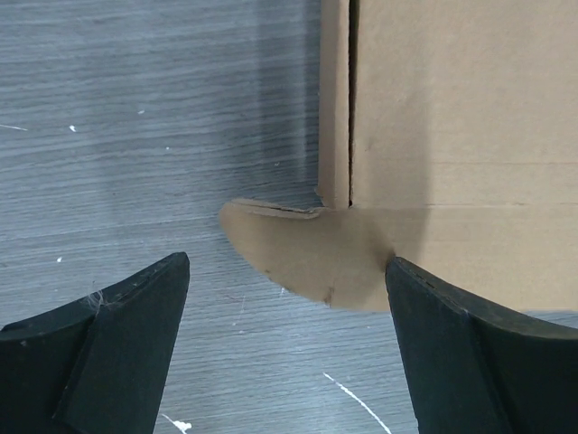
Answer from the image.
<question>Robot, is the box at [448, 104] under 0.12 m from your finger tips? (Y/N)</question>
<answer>Y.</answer>
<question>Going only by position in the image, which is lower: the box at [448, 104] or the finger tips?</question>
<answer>The finger tips.</answer>
